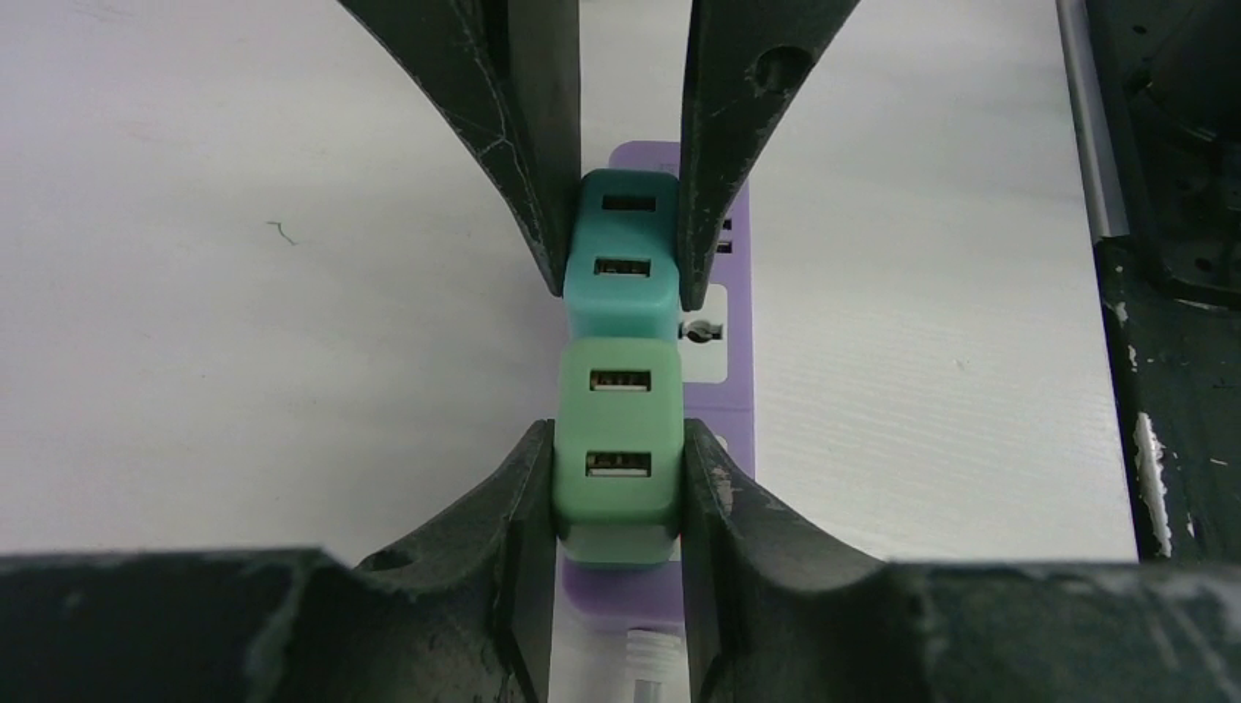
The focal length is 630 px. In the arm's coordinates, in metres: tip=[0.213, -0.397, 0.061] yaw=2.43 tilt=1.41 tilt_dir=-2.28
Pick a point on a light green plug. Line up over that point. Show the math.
Light green plug: at (619, 418)
Going straight down, the gripper lands at: (622, 432)
Error right in the image ≈ 0.002 m
Error up in the image ≈ -0.008 m, ignoring height (the point only appears above the landing spot because of the viewpoint)
Image right, in the arm's axes = (cos(yaw), sin(yaw)) = (cos(2.43), sin(2.43)) = (-0.757, 0.653)
Image up, in the arm's axes = (-sin(yaw), cos(yaw)) = (-0.653, -0.757)
Move = error right × image right + error up × image up = 0.002 × (-0.757, 0.653) + (-0.008) × (-0.653, -0.757) = (0.004, 0.007) m
New position = tip + move = (0.213, -0.397) + (0.004, 0.007) = (0.217, -0.390) m
Distance to move = √(0.004² + 0.007²) = 0.008 m
Lined up to begin with (within 0.02 m)? 0.008 < 0.02, so yes
